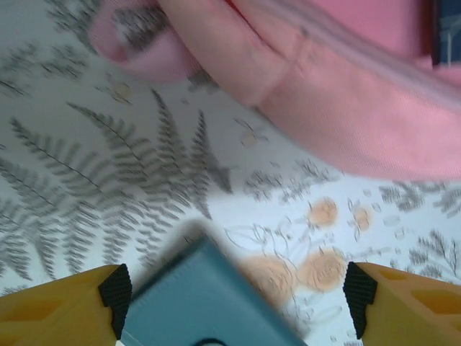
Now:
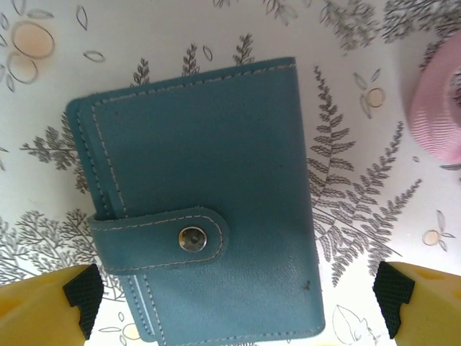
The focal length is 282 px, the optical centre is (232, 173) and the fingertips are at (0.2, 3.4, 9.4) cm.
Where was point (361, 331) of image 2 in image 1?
[250, 235]
